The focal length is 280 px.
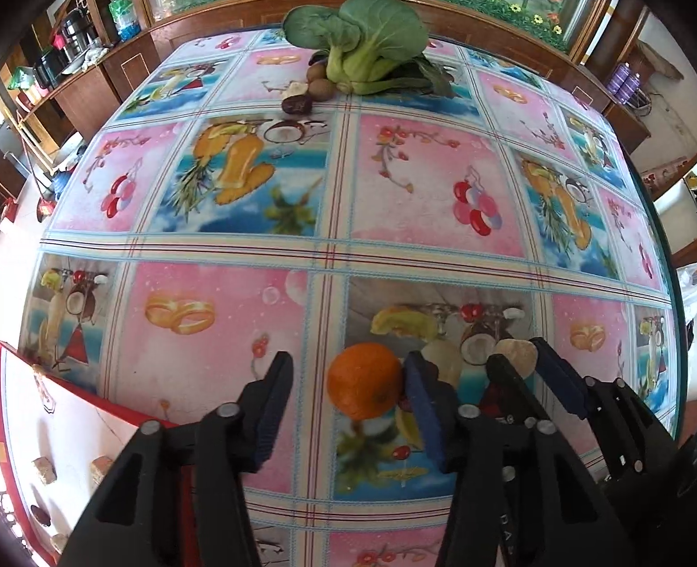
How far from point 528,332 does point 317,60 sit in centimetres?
28.0

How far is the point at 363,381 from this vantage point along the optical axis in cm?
10.7

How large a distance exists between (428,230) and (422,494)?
15.2 centimetres

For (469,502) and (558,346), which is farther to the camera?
(558,346)

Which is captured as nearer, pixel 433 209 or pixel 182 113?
pixel 433 209

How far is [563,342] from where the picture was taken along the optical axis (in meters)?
0.14

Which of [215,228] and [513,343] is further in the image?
[215,228]

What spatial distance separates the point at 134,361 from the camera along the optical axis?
0.399 feet

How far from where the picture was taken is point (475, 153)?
0.19 metres

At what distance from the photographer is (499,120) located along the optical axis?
0.695 ft

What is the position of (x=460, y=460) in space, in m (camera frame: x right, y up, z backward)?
(0.033, -0.051, -0.062)

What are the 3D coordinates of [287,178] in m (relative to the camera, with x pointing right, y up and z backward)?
(-0.039, 0.068, -0.166)

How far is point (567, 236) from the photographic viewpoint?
16.9 cm

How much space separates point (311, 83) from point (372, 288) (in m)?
0.19

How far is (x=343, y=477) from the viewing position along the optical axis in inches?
4.41

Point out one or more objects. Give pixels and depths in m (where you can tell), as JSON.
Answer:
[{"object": "bok choy", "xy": [359, 54], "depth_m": 0.163}, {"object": "orange", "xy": [366, 382], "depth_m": 0.107}, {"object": "red-rimmed white tray", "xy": [73, 424]}, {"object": "fruit-print tablecloth", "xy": [216, 335], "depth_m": 0.131}]

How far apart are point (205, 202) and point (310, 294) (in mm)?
96

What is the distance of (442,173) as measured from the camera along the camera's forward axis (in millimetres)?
176
